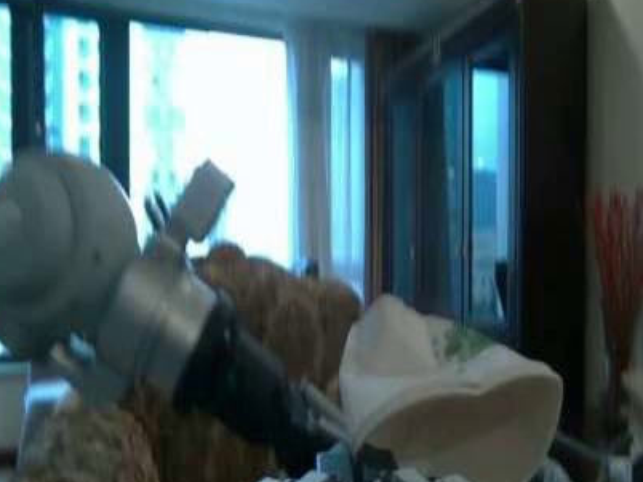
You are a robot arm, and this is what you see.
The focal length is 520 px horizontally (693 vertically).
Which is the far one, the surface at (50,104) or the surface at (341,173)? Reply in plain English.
The farther one is the surface at (341,173).
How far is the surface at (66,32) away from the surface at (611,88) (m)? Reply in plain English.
roughly 3.4 m
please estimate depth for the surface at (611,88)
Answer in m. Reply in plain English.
Roughly 2.6 m from the viewpoint.
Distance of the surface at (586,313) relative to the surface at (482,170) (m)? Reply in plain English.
They're about 0.8 m apart.
